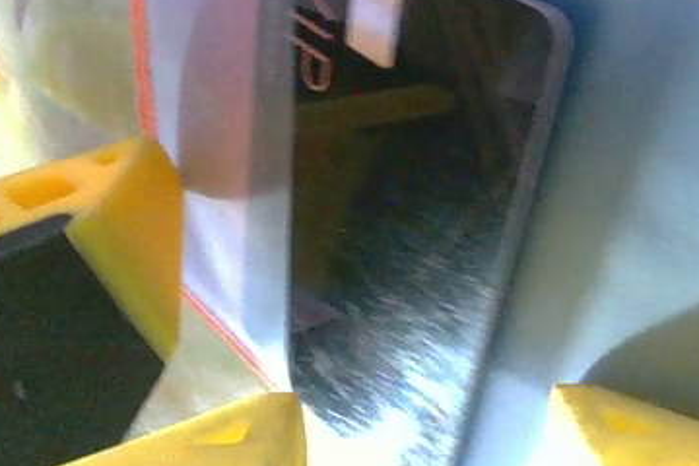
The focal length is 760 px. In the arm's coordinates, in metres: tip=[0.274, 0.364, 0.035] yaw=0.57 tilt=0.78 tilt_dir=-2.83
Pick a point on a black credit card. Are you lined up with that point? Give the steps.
Black credit card: pixel (393, 216)
Going straight down, the gripper lands at: (501, 375)
Error right in the image: about -0.017 m
Error up in the image: about 0.020 m
Image right, in the arm's axes = (cos(yaw), sin(yaw)) = (cos(0.57), sin(0.57)) = (0.842, 0.540)
Image up, in the arm's axes = (-sin(yaw), cos(yaw)) = (-0.540, 0.842)
Move = error right * image right + error up * image up = -0.017 * (0.842, 0.540) + 0.020 * (-0.540, 0.842) = (-0.025, 0.008) m
New position = tip + move = (0.274, 0.364) + (-0.025, 0.008) = (0.249, 0.372) m
Length of the move = sqrt((-0.025)^2 + 0.008^2) = 0.026 m
Lined up (within 0.02 m)? 0.026 >= 0.02, so no
